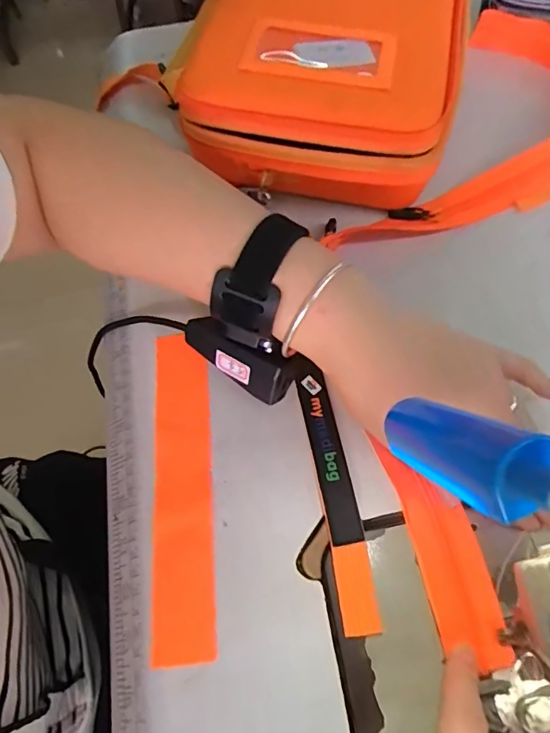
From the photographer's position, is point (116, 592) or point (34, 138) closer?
point (34, 138)

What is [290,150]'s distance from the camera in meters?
0.33

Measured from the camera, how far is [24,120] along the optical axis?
0.25 m

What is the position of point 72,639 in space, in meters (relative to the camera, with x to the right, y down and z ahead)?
(-0.156, 0.211, 0.378)

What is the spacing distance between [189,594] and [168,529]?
3.6cm

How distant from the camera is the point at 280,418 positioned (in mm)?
303

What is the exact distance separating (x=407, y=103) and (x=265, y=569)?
300 mm

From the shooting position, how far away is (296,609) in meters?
0.26

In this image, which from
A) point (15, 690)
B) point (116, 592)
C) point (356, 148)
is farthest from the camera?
point (356, 148)

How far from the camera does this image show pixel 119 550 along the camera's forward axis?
0.29 meters

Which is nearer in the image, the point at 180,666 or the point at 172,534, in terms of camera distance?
the point at 180,666

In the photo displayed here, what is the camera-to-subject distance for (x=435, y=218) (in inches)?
14.08

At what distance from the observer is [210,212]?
0.946 feet

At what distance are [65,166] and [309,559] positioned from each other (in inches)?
9.89

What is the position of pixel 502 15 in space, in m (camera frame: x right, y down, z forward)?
(0.195, -0.301, 0.420)

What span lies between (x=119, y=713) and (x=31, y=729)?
0.138 ft

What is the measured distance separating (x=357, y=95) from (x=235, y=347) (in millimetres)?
179

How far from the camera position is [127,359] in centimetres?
33.3

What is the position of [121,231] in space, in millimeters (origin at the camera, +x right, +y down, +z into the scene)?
(-91, -80, 290)

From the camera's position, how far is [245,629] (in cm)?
25.6

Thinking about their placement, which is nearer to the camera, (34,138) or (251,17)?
(34,138)

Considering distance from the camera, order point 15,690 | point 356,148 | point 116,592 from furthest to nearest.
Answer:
1. point 356,148
2. point 116,592
3. point 15,690

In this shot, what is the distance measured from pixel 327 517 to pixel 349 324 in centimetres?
11.1
